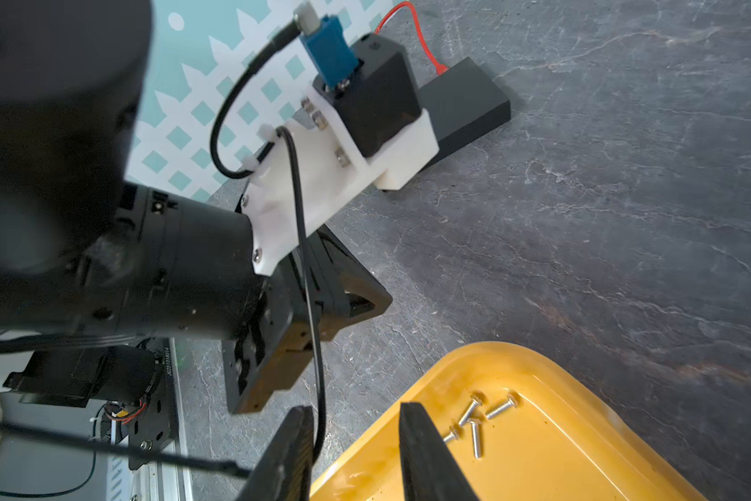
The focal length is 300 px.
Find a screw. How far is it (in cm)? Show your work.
Position in the image: (475, 404)
Edges: (463, 425), (478, 397)
Size in pixels = sqrt((478 - 463)^2 + (425 - 397)^2) = 32 px
Physical size: about 2.3 cm
Depth = focal length * physical size / size in pixels = 300 * 2.3 / 32 = 21.6 cm
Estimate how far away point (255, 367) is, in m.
0.126
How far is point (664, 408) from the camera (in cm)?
18.6
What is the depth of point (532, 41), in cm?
37.0
